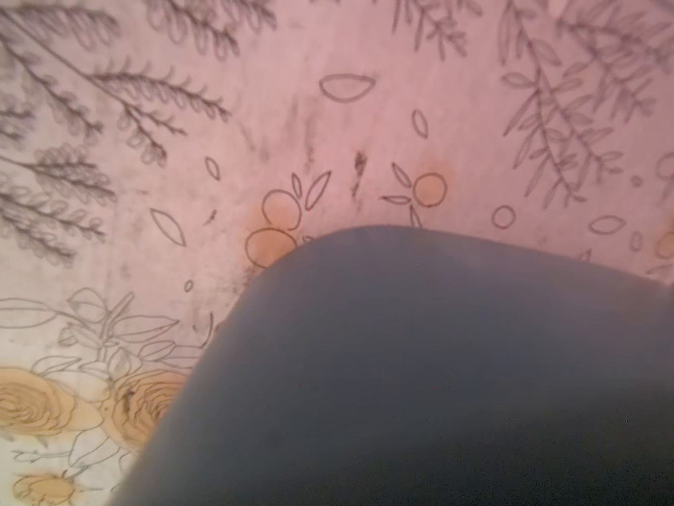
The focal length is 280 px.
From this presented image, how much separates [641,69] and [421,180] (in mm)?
52

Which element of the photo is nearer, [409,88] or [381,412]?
[381,412]

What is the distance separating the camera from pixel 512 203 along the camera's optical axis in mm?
70

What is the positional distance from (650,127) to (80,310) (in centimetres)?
14.7

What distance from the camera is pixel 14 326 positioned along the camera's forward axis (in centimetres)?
7.6

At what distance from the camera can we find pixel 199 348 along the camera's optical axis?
0.08m

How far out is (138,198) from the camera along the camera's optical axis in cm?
6.8

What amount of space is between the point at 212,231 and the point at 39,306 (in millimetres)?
50

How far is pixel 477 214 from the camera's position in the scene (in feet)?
0.23

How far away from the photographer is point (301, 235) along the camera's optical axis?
2.84 inches

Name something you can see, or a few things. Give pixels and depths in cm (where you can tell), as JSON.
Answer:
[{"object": "dark teal tray", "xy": [458, 372]}, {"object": "flower-printed tablecloth", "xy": [349, 87], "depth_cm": 6.1}]

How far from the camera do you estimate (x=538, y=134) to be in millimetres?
65

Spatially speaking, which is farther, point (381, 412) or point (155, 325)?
point (155, 325)

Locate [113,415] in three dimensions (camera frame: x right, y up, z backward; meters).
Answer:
(-0.070, -0.048, -0.089)

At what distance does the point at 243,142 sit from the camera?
64 millimetres

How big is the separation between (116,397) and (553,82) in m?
0.14

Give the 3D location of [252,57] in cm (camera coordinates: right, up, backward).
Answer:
(-1.7, 3.7, -5.9)
